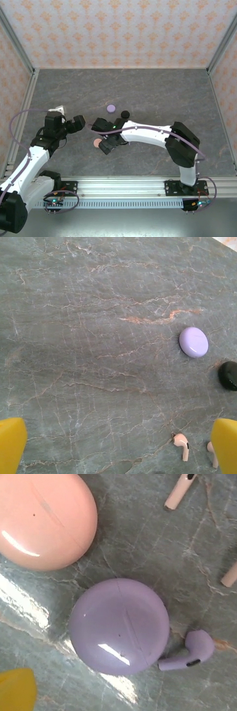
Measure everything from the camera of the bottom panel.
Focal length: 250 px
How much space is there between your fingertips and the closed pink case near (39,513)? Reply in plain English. I'd put it at 8.0 cm.
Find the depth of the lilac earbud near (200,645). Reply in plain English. Depth: 13.4 cm.
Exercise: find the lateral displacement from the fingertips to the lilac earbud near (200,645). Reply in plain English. Estimate: 3.1 cm to the right.
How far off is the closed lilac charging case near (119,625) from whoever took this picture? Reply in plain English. I'd estimate 12.0 cm.
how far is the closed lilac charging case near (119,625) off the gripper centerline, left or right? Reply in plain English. Something like 1.0 cm to the left.
